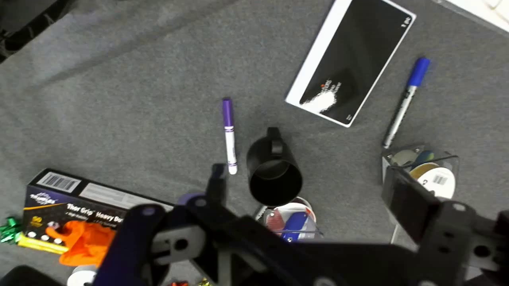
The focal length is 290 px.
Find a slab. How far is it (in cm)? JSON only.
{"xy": [356, 59], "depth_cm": 46.3}
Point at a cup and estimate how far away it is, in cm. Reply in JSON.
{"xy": [267, 159], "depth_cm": 44.1}
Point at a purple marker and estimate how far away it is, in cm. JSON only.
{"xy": [229, 135], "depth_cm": 51.0}
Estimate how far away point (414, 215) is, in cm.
13.2
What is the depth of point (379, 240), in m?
0.652
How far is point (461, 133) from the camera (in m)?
0.545
